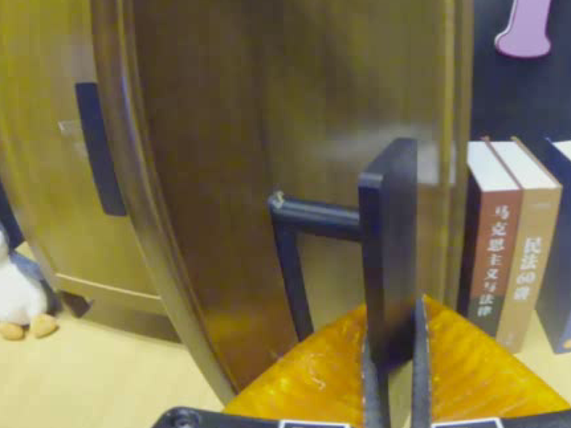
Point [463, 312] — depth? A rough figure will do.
approx. 45 cm
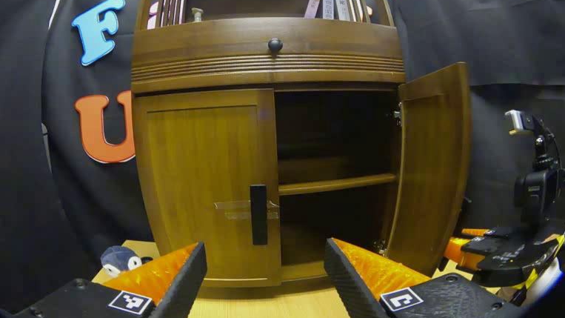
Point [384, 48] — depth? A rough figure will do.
approx. 39 cm
